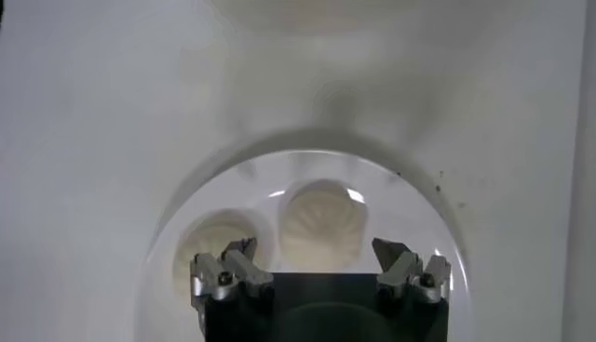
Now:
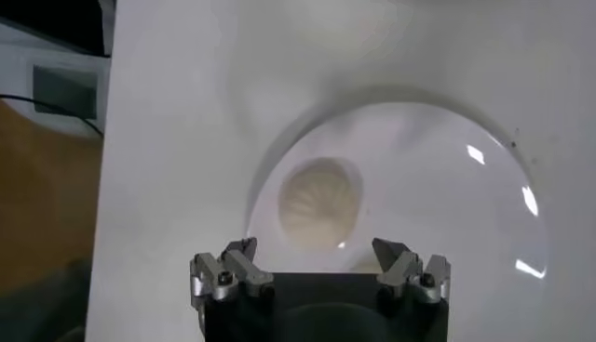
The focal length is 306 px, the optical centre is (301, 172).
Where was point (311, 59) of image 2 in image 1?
[215, 100]
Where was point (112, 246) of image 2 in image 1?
out of view
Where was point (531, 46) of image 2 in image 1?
[451, 83]
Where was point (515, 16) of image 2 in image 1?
[433, 53]
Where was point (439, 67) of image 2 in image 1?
[355, 107]
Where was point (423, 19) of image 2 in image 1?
[336, 57]
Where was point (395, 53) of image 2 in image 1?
[307, 92]
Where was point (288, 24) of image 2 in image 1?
[189, 64]
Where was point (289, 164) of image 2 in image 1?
[186, 217]
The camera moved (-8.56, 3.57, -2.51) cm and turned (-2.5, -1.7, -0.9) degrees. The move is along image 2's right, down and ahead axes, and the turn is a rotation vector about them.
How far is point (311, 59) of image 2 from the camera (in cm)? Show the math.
In image 1: (215, 100)
Lens distortion: small
With the camera's turn undone = (215, 100) rotated by (2.5, 1.7, 0.9) degrees = (225, 85)
Parallax in x = 225 − 311 = -86 px
Pixels from centre = 225 − 301 = -76 px
Depth = (focal length × move right − pixels from centre × move ahead) ÷ parallax = (306 × (-8.56) − (-76) × (-2.51)) ÷ (-86) = (-2619.36 − 190.76) ÷ (-86) = -2810.12 ÷ (-86) = 32.7 cm
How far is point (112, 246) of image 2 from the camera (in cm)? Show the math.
In image 1: out of view, so can't triangulate
Estimated depth ≈ 32.3 cm
